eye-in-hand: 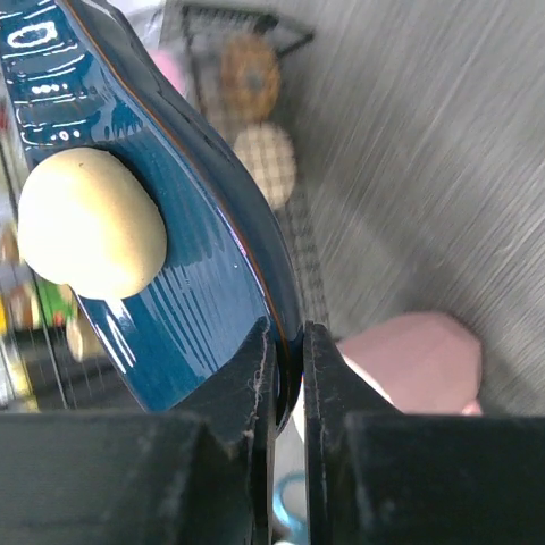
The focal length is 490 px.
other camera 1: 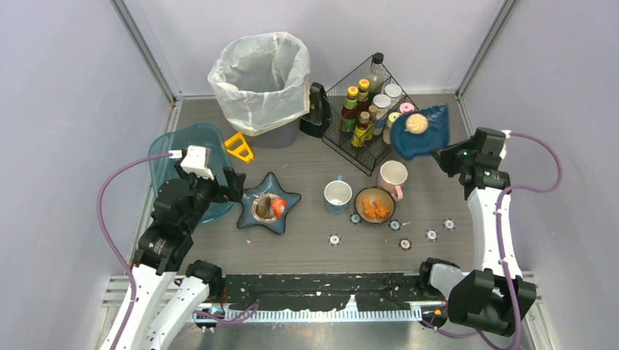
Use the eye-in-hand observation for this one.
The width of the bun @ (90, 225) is 54mm.
